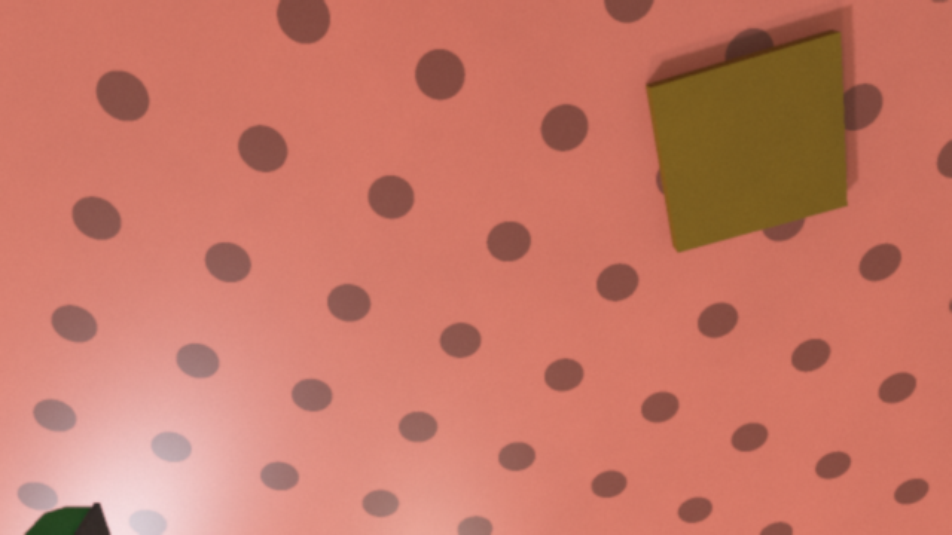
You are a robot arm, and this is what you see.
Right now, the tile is 130mm from the gripper tips.
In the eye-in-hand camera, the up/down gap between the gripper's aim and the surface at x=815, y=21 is 44mm up.
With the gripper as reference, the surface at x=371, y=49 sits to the left.
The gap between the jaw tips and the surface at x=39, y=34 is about 162mm.
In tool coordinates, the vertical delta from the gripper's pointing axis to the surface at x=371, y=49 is 38mm up.
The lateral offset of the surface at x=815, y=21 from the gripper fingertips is 77mm right.
